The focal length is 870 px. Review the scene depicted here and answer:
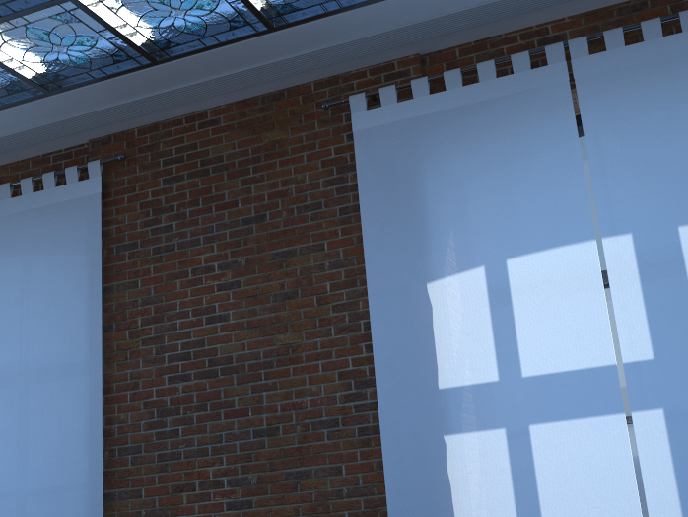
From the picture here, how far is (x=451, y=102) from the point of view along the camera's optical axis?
201 inches

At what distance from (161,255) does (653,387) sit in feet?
10.3

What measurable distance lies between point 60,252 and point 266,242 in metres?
1.50

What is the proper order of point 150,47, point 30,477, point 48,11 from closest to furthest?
point 48,11, point 150,47, point 30,477

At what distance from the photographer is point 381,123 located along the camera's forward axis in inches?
206

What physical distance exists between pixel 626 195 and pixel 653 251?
335 mm

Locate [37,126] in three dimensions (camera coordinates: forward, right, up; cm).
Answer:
(590, -203, 87)

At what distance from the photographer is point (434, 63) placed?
5.32 m

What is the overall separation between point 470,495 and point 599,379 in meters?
0.90

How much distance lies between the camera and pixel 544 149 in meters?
4.82

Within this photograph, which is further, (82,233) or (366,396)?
(82,233)

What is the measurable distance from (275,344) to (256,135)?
137 centimetres

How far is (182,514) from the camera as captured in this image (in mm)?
5221

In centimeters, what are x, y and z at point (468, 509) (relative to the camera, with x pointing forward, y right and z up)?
(451, 65, -131)

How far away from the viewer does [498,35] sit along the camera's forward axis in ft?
17.1

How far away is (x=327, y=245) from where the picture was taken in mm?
5276

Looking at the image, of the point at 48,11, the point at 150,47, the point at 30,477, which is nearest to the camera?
the point at 48,11

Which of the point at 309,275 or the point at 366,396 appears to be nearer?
the point at 366,396

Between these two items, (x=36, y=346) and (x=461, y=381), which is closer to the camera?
(x=461, y=381)

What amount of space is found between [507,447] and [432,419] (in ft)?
1.42

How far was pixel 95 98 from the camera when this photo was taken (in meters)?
5.60

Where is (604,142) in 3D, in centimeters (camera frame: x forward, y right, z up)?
(470, 142, 63)

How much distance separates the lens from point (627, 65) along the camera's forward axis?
4748mm
